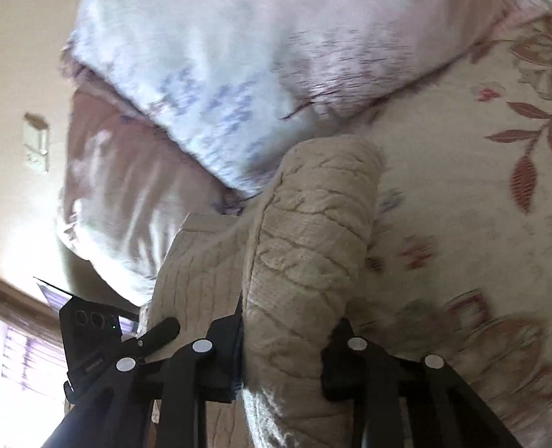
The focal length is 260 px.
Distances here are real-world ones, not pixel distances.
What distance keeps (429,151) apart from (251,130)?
0.172m

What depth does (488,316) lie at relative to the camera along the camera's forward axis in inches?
3.55

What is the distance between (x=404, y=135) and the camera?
187 millimetres

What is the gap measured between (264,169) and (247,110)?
80 millimetres

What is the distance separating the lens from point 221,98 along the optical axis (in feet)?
0.748

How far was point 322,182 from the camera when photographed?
107 mm

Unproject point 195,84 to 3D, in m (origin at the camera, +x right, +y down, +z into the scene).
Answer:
(-0.081, -0.140, 0.220)

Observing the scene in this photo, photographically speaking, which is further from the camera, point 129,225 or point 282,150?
point 129,225

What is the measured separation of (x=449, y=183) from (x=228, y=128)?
8.47 inches

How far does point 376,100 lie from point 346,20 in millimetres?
92

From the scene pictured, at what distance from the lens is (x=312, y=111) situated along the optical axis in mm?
231

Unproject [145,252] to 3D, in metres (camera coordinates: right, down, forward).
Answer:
(-0.229, 0.049, 0.407)

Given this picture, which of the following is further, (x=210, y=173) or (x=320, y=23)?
(x=210, y=173)

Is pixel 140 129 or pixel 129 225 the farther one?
pixel 129 225

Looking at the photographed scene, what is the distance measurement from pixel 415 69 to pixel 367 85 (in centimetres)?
4.9

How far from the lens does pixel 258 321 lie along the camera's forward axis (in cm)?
9.2

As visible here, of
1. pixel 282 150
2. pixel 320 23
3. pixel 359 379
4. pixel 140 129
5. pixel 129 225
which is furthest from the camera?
pixel 129 225

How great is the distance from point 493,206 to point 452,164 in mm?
46

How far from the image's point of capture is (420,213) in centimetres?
15.2

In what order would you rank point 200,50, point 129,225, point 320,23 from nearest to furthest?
point 320,23, point 200,50, point 129,225

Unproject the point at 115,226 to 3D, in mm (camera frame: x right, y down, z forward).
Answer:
(-268, 2, 369)

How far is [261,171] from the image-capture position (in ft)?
0.977

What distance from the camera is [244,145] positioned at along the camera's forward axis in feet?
0.891
